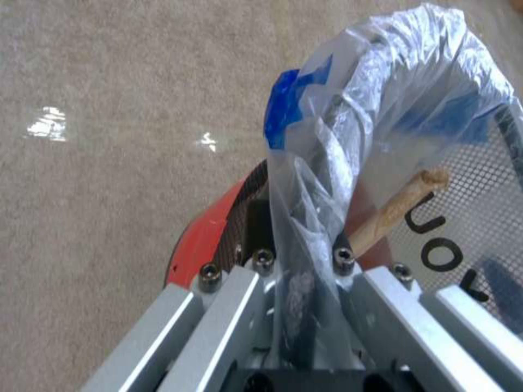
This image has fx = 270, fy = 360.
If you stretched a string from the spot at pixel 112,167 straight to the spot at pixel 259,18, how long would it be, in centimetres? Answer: around 44.1 cm
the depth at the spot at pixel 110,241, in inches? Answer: around 15.4 in
